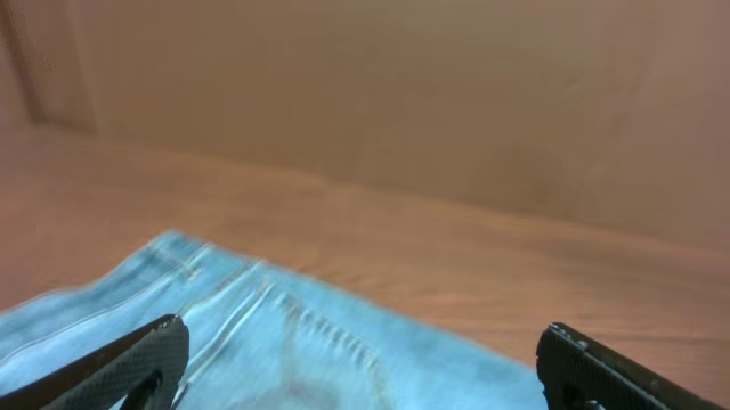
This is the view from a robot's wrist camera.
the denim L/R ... left
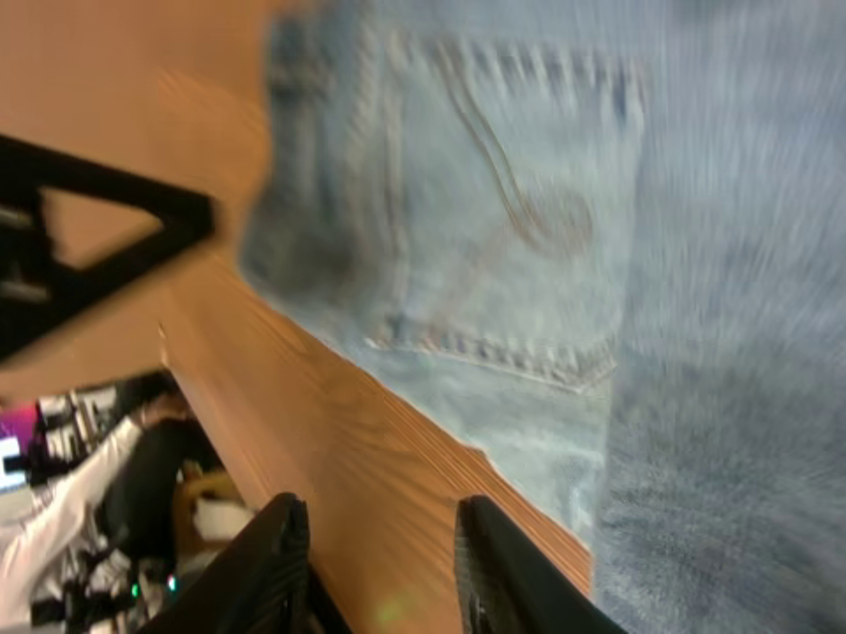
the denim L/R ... right
